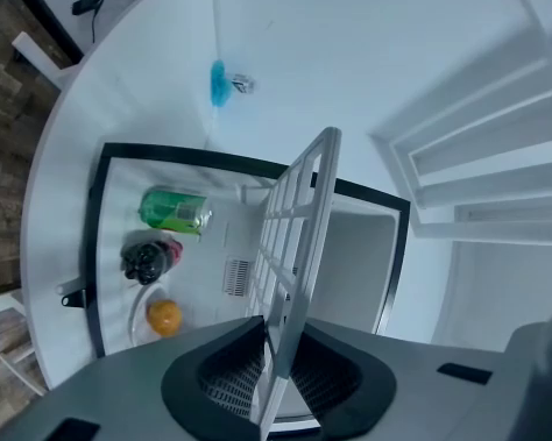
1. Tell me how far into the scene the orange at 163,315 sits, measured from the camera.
about 25.8 cm
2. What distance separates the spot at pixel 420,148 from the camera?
about 85.7 cm
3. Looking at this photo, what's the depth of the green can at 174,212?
about 23.8 cm
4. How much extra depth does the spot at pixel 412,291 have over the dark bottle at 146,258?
about 64.8 cm
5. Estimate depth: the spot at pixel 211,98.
about 57.4 cm
